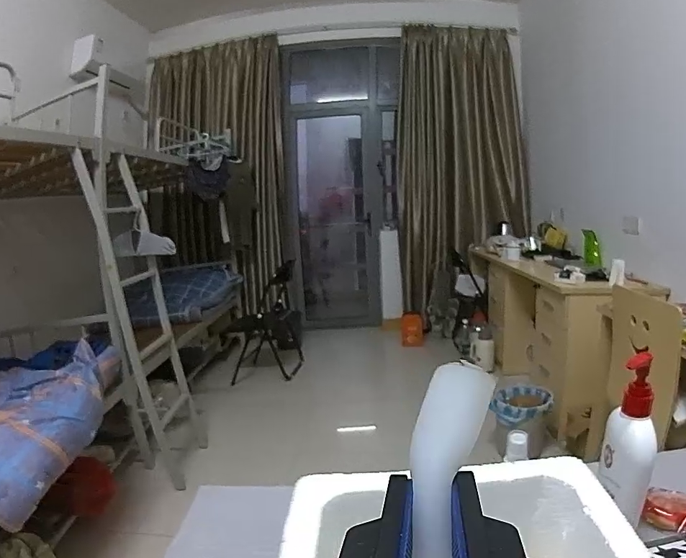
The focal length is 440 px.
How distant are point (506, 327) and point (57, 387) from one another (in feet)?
7.546

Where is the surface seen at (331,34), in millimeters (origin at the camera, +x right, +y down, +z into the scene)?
(-203, -2187, 3535)

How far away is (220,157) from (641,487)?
2909mm

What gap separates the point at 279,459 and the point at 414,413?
75.3 cm

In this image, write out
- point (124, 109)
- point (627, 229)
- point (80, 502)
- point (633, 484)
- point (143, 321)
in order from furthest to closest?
point (124, 109) → point (143, 321) → point (627, 229) → point (80, 502) → point (633, 484)

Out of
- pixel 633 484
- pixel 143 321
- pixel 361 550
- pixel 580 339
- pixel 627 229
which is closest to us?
pixel 361 550

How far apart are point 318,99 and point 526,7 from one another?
1980 millimetres

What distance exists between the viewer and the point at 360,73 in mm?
3656

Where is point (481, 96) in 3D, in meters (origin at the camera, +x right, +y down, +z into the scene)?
(1.087, -1.610, 3.461)

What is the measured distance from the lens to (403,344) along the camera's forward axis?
3.369 m

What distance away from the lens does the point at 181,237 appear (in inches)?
146.22

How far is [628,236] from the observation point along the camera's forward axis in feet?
6.479

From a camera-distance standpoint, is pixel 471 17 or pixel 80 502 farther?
pixel 471 17

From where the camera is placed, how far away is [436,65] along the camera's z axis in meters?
3.429

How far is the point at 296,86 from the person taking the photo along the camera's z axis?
370.5 cm

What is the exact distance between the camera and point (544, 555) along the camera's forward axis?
193 millimetres

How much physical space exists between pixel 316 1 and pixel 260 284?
2.553 metres

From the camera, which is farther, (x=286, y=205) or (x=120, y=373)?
(x=286, y=205)

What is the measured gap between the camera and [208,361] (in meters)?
3.215

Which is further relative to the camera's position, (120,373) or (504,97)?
(504,97)

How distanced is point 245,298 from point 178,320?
0.972 metres

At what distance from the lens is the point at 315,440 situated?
202.1 cm

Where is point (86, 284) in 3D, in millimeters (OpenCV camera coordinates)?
(-1829, -62, 2773)
